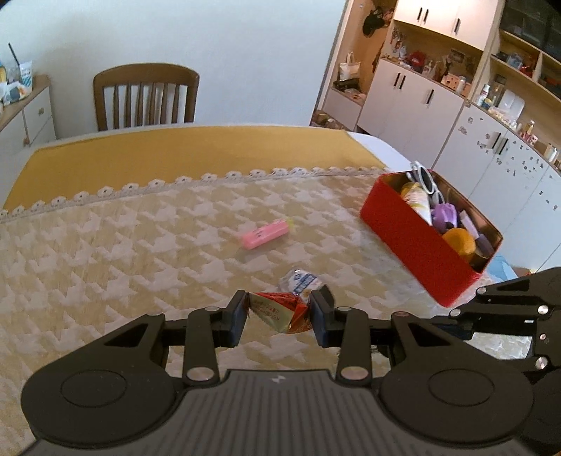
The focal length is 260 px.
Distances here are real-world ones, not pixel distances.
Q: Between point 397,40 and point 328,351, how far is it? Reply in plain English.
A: ~280.5 centimetres
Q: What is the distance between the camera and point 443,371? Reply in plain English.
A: Looks like 5.0 centimetres.
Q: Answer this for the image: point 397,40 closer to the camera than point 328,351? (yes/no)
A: no
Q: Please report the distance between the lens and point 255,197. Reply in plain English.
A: Roughly 32.3 centimetres from the viewpoint.
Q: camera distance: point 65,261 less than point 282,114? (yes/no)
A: yes
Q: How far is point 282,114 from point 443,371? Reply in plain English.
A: About 134.3 centimetres, straight-line.
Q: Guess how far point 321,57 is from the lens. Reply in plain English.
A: It's roughly 106.7 centimetres from the lens.
